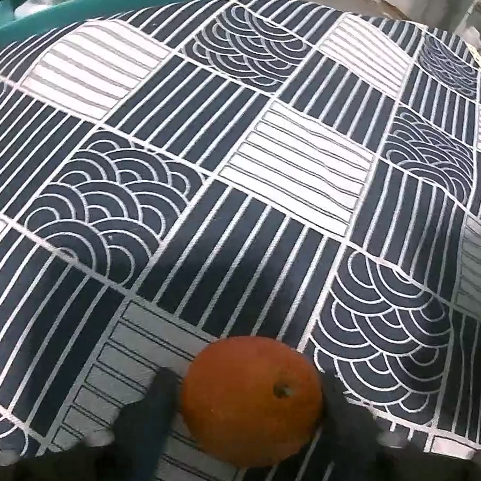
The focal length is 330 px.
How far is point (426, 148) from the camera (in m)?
0.192
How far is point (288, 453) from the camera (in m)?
0.096
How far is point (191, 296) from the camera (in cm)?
13.9
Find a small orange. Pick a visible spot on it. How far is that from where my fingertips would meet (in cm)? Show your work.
Where the fingertips would meet: pixel (244, 375), depth ≈ 13.1 cm
Small orange: pixel (251, 394), depth ≈ 9.0 cm
Forward = object depth - fingertip depth = 9.0 - 13.1 = -4.1 cm
Right of the fingertips ≈ 0.2 cm
Down from the fingertips ≈ -0.5 cm
Straight-line distance = sqrt(forward^2 + right^2 + down^2) = sqrt((-4.1)^2 + 0.2^2 + (-0.5)^2) = 4.1 cm
